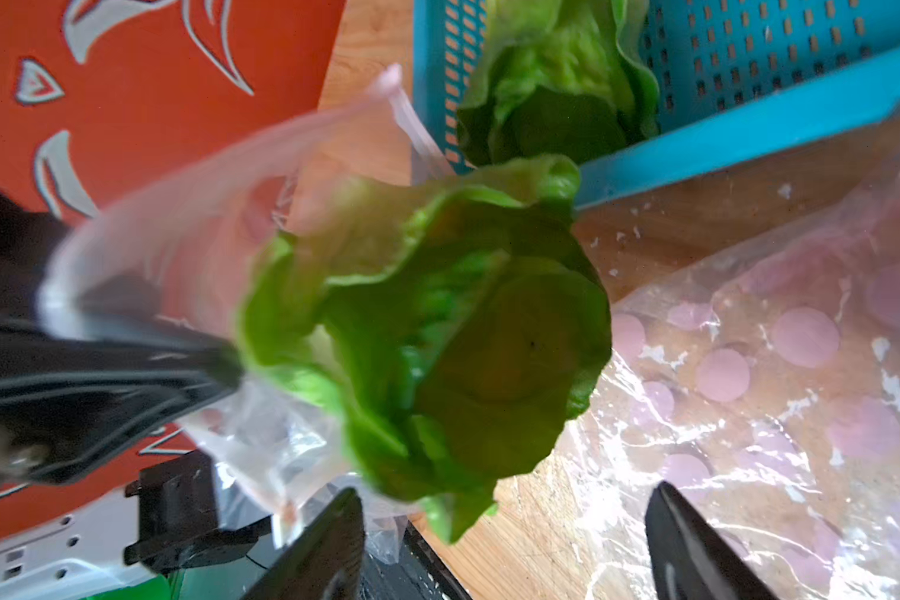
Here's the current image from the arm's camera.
For the blue basket at (799, 31) to get to the cabbage at (562, 92), it must be dragged across the image to the left.
best vertical move in the frame to get away from the blue basket at (799, 31): down
